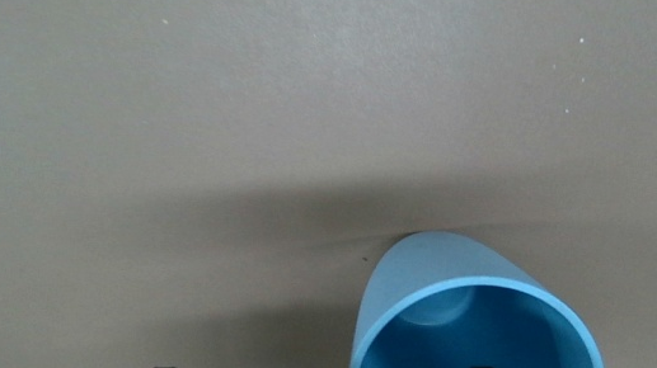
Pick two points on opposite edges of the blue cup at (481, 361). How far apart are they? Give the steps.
True span ~ 7.8 cm
Endpoints: (351, 361), (601, 361)
Apparent span = 601 - 351 = 250 px
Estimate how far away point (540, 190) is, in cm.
23.7
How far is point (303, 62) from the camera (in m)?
0.22
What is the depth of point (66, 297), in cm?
24.4
